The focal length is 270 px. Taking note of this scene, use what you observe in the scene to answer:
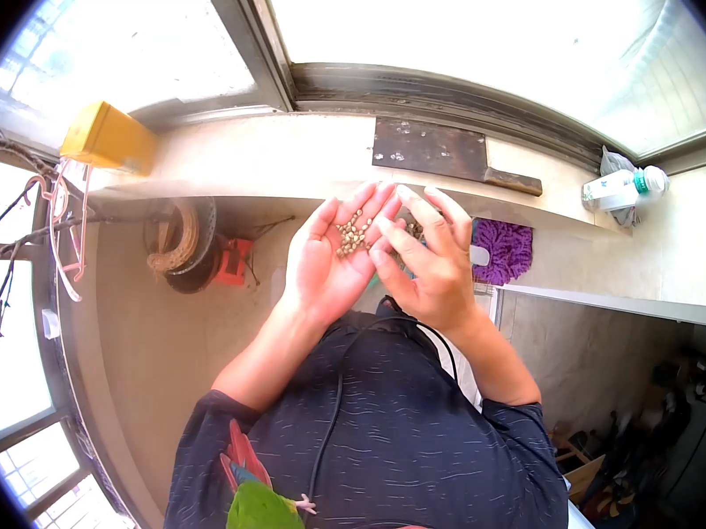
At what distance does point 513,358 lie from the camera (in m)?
0.30

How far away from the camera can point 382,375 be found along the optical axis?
33.4 cm

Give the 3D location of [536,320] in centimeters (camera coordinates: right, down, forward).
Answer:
(126.3, 38.0, 151.6)

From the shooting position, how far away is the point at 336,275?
28.7cm

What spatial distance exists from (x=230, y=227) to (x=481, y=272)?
1.24m

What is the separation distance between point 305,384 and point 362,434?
11.4 cm

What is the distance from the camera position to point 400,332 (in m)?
0.47

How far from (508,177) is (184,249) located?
0.87 meters

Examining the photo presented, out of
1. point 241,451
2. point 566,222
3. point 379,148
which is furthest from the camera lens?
point 566,222

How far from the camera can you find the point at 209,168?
0.48 m

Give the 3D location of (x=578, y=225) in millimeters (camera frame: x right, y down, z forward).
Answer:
(657, -122, 579)

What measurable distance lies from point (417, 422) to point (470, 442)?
66 millimetres

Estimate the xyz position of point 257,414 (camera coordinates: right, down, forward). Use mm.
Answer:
(-125, 193, 294)

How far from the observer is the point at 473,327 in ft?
0.91

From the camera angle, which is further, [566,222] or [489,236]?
[489,236]

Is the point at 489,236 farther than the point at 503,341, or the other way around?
the point at 489,236

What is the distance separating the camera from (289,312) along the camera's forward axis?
0.28 metres

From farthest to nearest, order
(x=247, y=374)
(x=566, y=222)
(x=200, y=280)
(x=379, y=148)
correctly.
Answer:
(x=200, y=280) → (x=566, y=222) → (x=379, y=148) → (x=247, y=374)

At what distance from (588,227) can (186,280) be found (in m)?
1.55

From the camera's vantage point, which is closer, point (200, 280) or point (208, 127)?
point (208, 127)

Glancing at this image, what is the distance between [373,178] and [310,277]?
0.22m

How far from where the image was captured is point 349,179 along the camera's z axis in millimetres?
431

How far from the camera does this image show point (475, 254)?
34.52 inches
